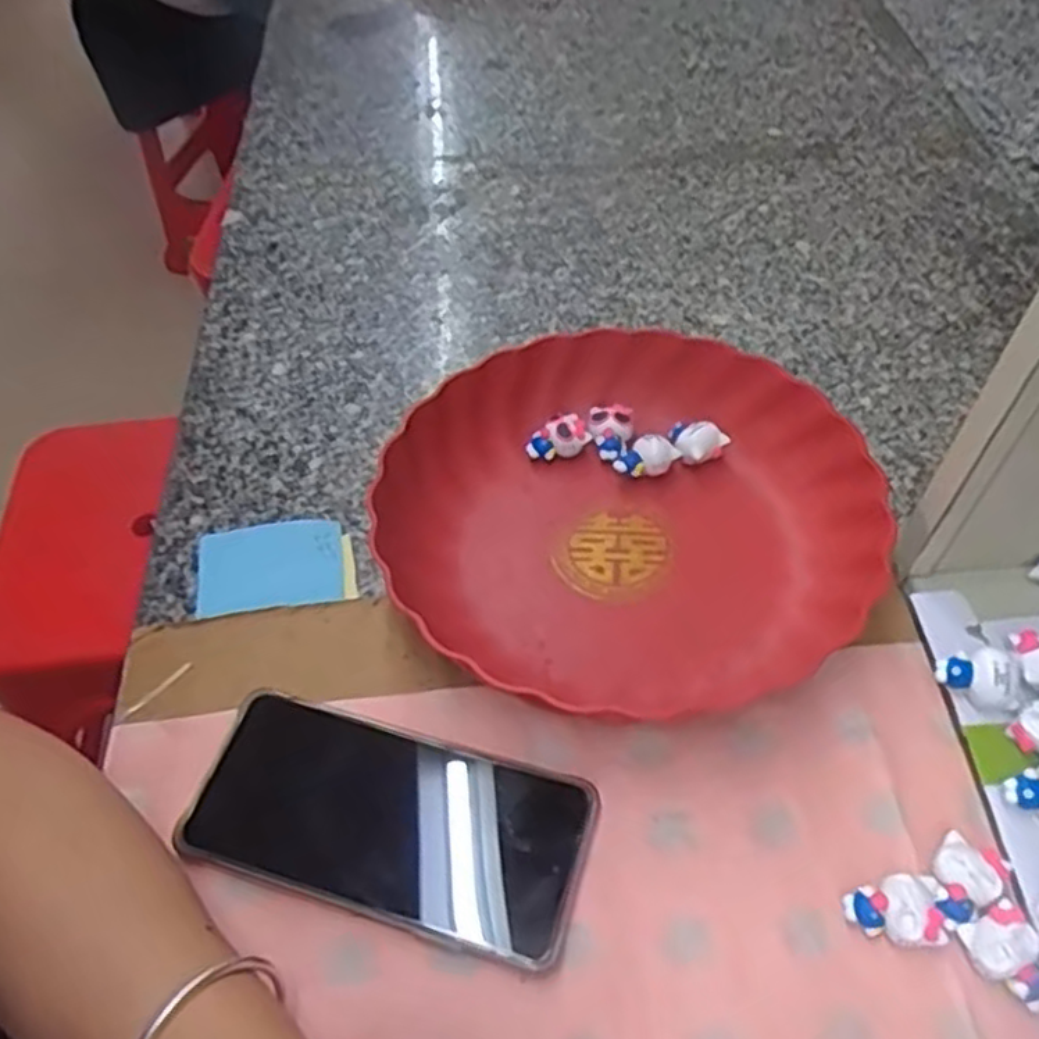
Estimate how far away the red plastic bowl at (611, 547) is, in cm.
45.3
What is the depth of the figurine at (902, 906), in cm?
34.6
